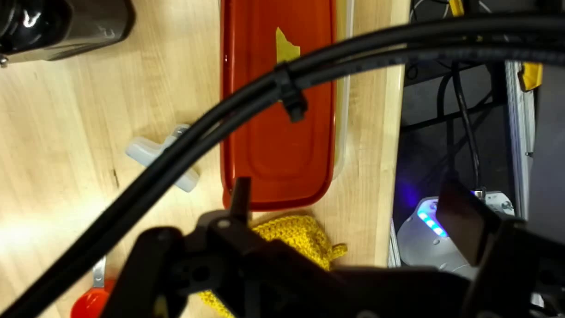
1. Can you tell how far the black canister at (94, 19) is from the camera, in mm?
It's about 271 millimeters away.
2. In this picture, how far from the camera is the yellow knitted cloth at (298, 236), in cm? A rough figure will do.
Its depth is about 40 centimeters.
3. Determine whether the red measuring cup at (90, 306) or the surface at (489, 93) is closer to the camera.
the red measuring cup at (90, 306)
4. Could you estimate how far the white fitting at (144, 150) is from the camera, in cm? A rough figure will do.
I'd say 37 centimeters.
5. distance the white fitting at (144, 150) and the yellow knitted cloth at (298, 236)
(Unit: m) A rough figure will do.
Around 0.20 meters, point to point.
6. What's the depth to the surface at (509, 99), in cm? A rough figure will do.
56 centimeters.
